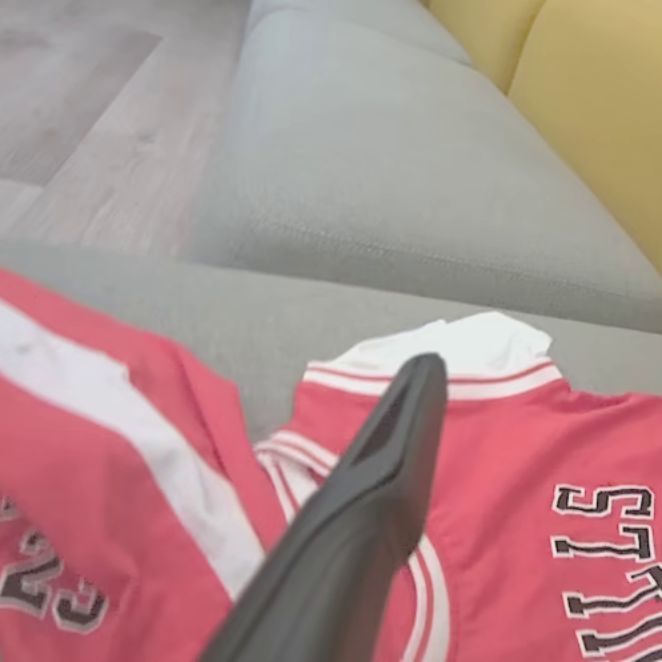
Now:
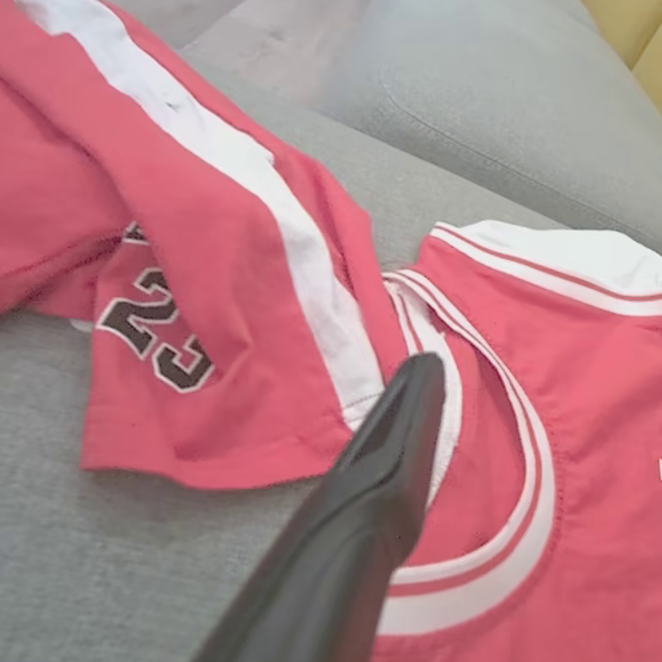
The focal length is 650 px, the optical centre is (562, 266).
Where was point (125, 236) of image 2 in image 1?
[0, 512]
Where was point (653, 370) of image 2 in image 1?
[539, 445]
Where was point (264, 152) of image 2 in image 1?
[118, 368]
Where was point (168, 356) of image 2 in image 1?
[65, 605]
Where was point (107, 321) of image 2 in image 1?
[3, 593]
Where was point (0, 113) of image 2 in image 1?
out of view
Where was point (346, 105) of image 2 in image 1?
[220, 228]
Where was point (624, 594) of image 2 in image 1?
out of view
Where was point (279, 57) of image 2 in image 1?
[155, 162]
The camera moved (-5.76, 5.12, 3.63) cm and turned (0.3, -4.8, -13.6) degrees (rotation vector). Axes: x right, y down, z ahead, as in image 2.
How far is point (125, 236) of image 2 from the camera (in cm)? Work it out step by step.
Same point in image 1: (0, 512)
Lens distortion: too large to triangulate
Depth by eye ≈ 20.4 cm
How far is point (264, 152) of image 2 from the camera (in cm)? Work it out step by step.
Same point in image 1: (118, 368)
Lens distortion: small
Without the rotation = (118, 368) rotated by (-0.3, 4.8, 13.6) degrees = (182, 271)
Shift in y = 271 - 152 = 119 px
Pixels from centre = 271 - 266 = 5 px
Depth = (focal length × move down - pixels from centre × move ahead) / shift = (650 × 5.12 - 5 × 3.63) / 119 = (3328 - 18.15) / 119 = 3309.85 / 119 = 27.8 cm
